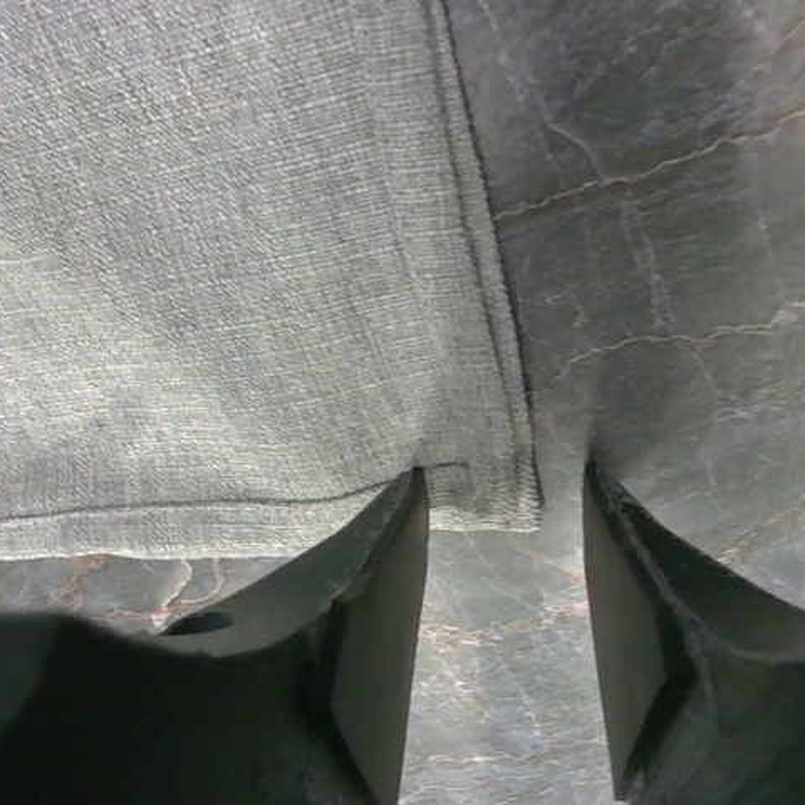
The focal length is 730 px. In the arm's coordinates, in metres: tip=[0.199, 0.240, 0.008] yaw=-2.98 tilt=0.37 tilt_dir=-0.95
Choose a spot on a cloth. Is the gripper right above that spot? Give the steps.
Cloth: at (158, 317)
Going straight down, the gripper lands at: (509, 473)
Gap right in the image: about -0.072 m
Gap up in the image: about 0.031 m
Image right, in the arm's axes = (cos(yaw), sin(yaw)) = (cos(-2.98), sin(-2.98)) = (-0.987, -0.161)
Image up, in the arm's axes = (-sin(yaw), cos(yaw)) = (0.161, -0.987)
Move = gap right * image right + gap up * image up = -0.072 * (-0.987, -0.161) + 0.031 * (0.161, -0.987) = (0.076, -0.019) m
Target = tip + move = (0.199, 0.240) + (0.076, -0.019) = (0.275, 0.221) m
Distance to move = sqrt(0.076^2 + (-0.019)^2) = 0.078 m
Lined up (within 0.02 m)? 0.078 >= 0.02, so no
